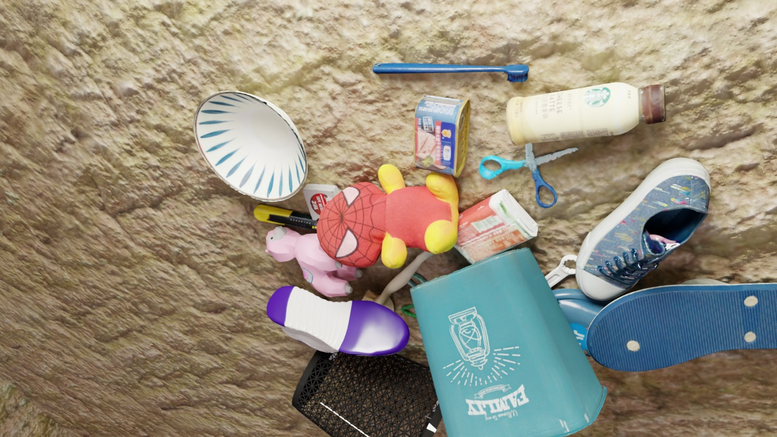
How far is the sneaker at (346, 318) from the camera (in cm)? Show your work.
Edge pixels: (266, 310), (409, 338)
Real size across the view: about 24.2 cm
Apparent size = sqrt((409 - 266)^2 + (338 - 310)^2) = 146 px
Focal length: about 560 px
Distance from the camera = focal length * real size / apparent size = 560 * 24.2 / 146 = 92.8 cm
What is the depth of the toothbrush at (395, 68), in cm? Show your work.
Edge pixels: (372, 71), (527, 73)
Real size across the view: about 18.5 cm
Apparent size = sqrt((527 - 372)^2 + (73 - 71)^2) = 155 px
Distance from the camera = focal length * real size / apparent size = 560 * 18.5 / 155 = 66.8 cm
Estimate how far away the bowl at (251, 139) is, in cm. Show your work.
Edge pixels: (198, 146), (304, 146)
Real size across the view: about 15.1 cm
Apparent size = 304 - 198 = 106 px
Distance from the camera = focal length * real size / apparent size = 560 * 15.1 / 106 = 79.8 cm
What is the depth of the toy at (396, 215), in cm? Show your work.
Edge pixels: (318, 218), (459, 217)
Real size across the view: about 19.7 cm
Apparent size = sqrt((459 - 318)^2 + (218 - 217)^2) = 141 px
Distance from the camera = focal length * real size / apparent size = 560 * 19.7 / 141 = 78.2 cm
